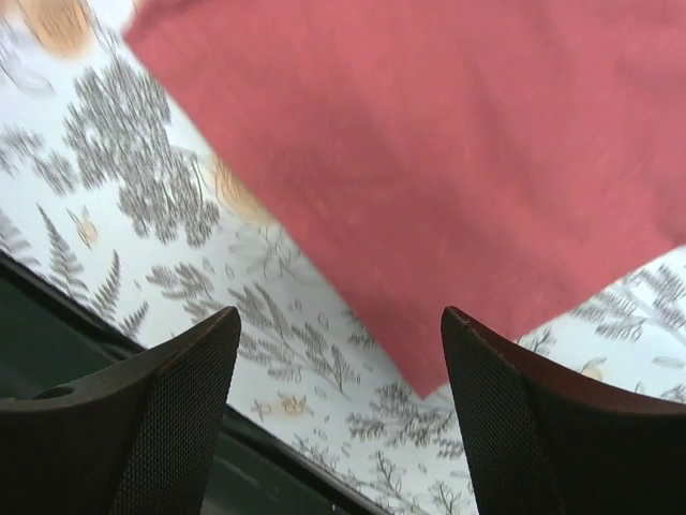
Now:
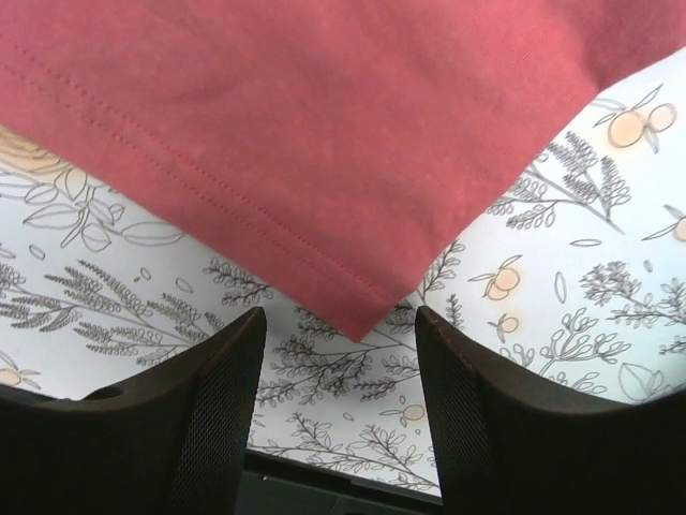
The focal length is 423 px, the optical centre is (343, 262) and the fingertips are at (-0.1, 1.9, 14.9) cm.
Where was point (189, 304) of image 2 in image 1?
[322, 335]
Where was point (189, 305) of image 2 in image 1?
[321, 336]
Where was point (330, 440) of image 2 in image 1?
[401, 486]
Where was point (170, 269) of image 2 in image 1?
[317, 305]
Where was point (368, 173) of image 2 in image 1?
[468, 267]
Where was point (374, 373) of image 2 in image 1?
[454, 434]
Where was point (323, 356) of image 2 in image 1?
[415, 406]
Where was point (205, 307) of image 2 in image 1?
[333, 341]
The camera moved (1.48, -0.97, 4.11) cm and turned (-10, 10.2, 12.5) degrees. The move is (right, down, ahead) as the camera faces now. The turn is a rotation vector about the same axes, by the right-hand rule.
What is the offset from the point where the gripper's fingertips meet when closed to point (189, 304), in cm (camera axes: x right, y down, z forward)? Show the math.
In image 1: (322, 335)
Lens distortion: small
Corrected for the turn = (322, 335) rotated by (10, -10.2, -12.5) degrees = (255, 273)
Disparity in x = 255 - 189 = 66 px
Pixels from centre = 255 - 343 = -88 px
Depth = (focal length * move right - pixels from centre * move ahead) / disparity = (423 * 1.48 - (-88) * 4.11) / 66 = (626.04 - (-361.68)) / 66 = 987.72 / 66 = 15.0 cm
Right of the camera = (x - centre x) * depth / focal length = (189 - 343) * 15.0 / 423 = -5.5 cm
Down from the camera = (y - centre y) * depth / focal length = (304 - 262) * 15.0 / 423 = 1.5 cm
Offset = (right, down, depth) - fingertips = (-5.5, 1.5, 15.0) - (-0.1, 1.9, 14.9) = (-5.4, -0.4, 0.1) cm
Between the fingers? no
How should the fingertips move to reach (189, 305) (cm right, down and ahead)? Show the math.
In image 1: (321, 336)
Lens distortion: small
Corrected for the turn = (321, 336) rotated by (10, -10.2, -12.5) degrees = (254, 274)
Disparity in x = 254 - 189 = 65 px
Pixels from centre = 254 - 343 = -89 px
Depth = (focal length * move right - pixels from centre * move ahead) / disparity = (423 * 1.48 - (-89) * 4.11) / 65 = (626.04 - (-365.79)) / 65 = 991.83 / 65 = 15.3 cm
Right of the camera = (x - centre x) * depth / focal length = (189 - 343) * 15.3 / 423 = -5.6 cm
Down from the camera = (y - centre y) * depth / focal length = (305 - 262) * 15.3 / 423 = 1.6 cm
Offset = (right, down, depth) - fingertips = (-5.6, 1.6, 15.3) - (-0.1, 1.9, 14.9) = (-5.5, -0.3, 0.4) cm
Between the fingers? no
